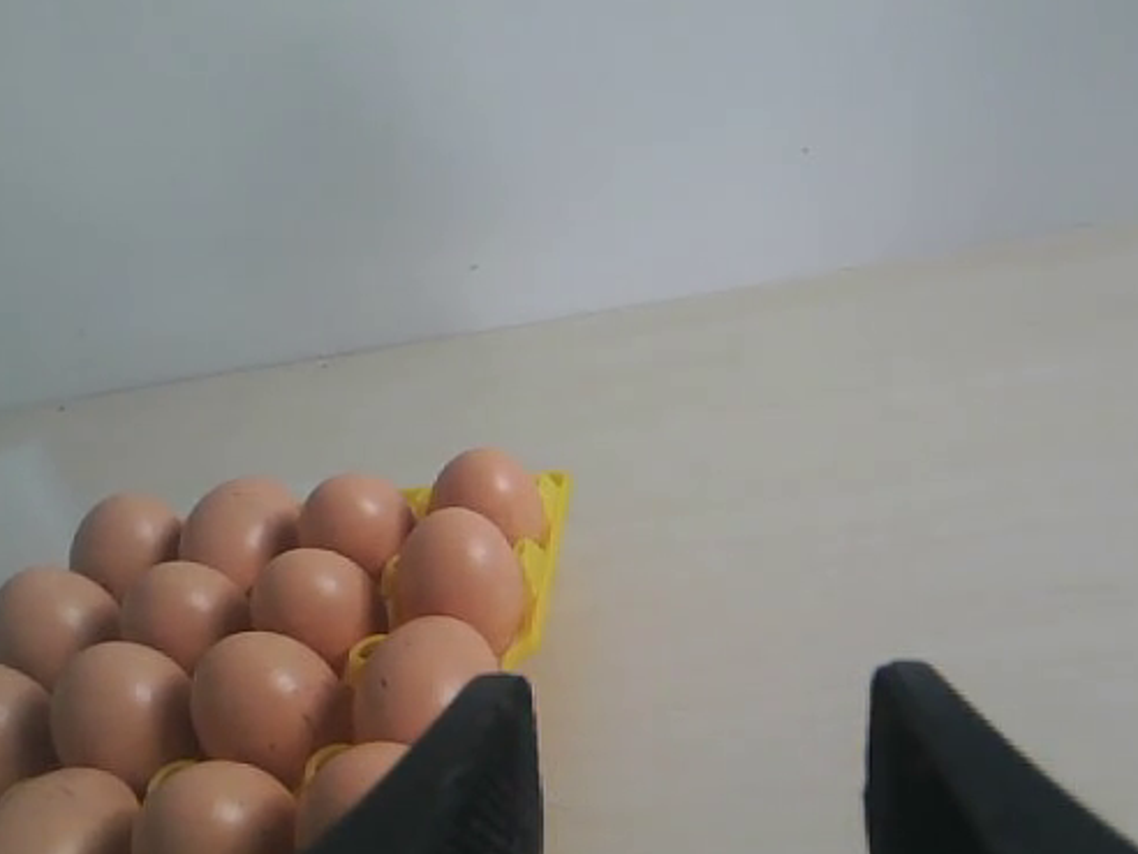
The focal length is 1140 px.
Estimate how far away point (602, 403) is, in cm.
60.7
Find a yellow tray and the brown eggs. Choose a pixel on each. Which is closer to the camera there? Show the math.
Yellow tray: pixel (547, 535), depth ≈ 43.4 cm
Brown eggs: pixel (262, 700), depth ≈ 33.4 cm
Comparison: 33.4 < 43.4
Closer: brown eggs
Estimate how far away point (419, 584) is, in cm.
37.2
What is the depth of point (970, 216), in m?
0.69
